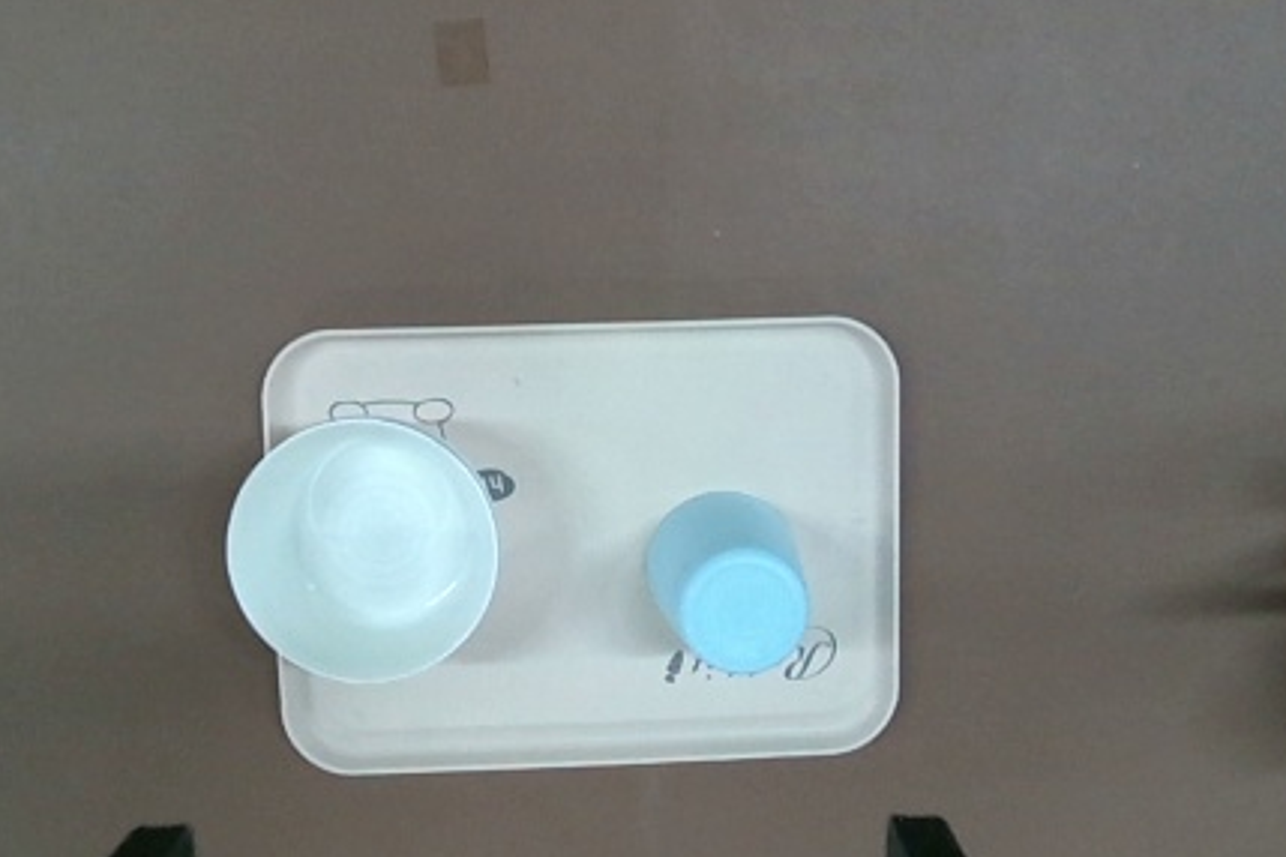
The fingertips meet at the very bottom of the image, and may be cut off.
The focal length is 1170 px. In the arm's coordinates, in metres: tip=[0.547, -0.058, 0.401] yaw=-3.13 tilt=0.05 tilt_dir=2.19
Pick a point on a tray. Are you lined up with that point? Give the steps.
Tray: at (589, 427)
Where the gripper would land: (576, 423)
Gap right in the image ~ 0.006 m
Gap up in the image ~ -0.001 m
Image right, in the arm's axes = (cos(yaw), sin(yaw)) = (cos(-3.13), sin(-3.13)) = (-1.000, -0.012)
Image up, in the arm's axes = (-sin(yaw), cos(yaw)) = (0.012, -1.000)
Move = gap right * image right + gap up * image up = 0.006 * (-1.000, -0.012) + (-0.001) * (0.012, -1.000) = (-0.006, 0.001) m
New position = tip + move = (0.547, -0.058) + (-0.006, 0.001) = (0.541, -0.057) m
Length of the move = sqrt((-0.006)**2 + 0.001**2) = 0.006 m
Lined up (within 0.02 m)? 0.006 < 0.02, so yes
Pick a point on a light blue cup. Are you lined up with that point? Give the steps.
Light blue cup: at (720, 555)
Where the gripper would land: (576, 423)
Gap right in the image ~ 0.060 m
Gap up in the image ~ -0.045 m
Image right, in the arm's axes = (cos(yaw), sin(yaw)) = (cos(-3.13), sin(-3.13)) = (-1.000, -0.012)
Image up, in the arm's axes = (-sin(yaw), cos(yaw)) = (0.012, -1.000)
Move = gap right * image right + gap up * image up = 0.060 * (-1.000, -0.012) + (-0.045) * (0.012, -1.000) = (-0.061, 0.044) m
New position = tip + move = (0.547, -0.058) + (-0.061, 0.044) = (0.486, -0.014) m
Length of the move = sqrt((-0.061)**2 + 0.044**2) = 0.075 m
Lined up (within 0.02 m)? 0.075 >= 0.02, so no
